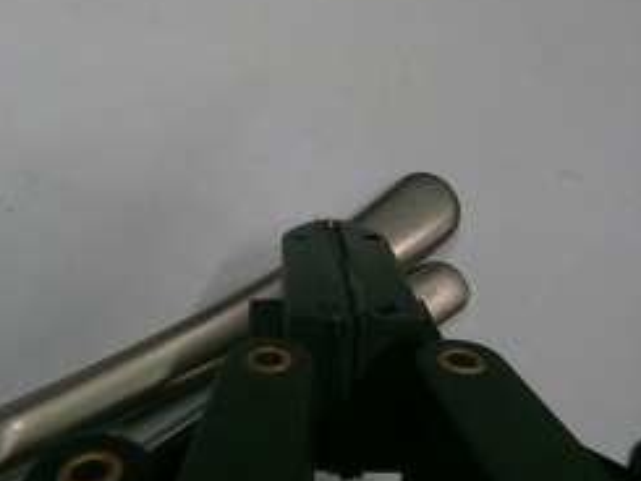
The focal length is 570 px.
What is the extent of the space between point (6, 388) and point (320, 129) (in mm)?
93

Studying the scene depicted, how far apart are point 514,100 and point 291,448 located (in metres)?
0.144

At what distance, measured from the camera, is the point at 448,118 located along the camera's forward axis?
0.161 meters

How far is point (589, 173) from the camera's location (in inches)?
6.44

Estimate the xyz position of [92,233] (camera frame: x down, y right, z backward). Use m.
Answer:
(-0.001, -0.048, -0.117)

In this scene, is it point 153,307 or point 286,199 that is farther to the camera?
point 286,199

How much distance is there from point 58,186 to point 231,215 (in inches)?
1.51

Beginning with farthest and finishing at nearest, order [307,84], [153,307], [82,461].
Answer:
[307,84] > [153,307] > [82,461]

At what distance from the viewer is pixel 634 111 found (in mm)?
183

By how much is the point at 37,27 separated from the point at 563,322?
5.86 inches

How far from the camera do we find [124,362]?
104 mm

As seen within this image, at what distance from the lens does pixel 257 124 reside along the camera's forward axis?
142mm

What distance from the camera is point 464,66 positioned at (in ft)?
0.568

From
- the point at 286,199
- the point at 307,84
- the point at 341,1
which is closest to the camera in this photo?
the point at 286,199

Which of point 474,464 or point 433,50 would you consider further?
point 433,50

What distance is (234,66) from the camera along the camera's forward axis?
0.150m

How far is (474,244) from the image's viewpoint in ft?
0.462

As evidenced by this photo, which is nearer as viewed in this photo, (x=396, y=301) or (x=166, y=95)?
(x=396, y=301)

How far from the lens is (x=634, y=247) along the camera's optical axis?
0.505 feet

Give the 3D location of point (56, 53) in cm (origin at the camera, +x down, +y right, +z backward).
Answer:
(-4.7, -6.7, -13.8)

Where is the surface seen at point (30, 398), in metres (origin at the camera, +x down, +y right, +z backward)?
(0.028, -0.052, -0.098)

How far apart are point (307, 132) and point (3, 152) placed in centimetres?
7.2

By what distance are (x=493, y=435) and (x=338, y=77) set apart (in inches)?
4.71
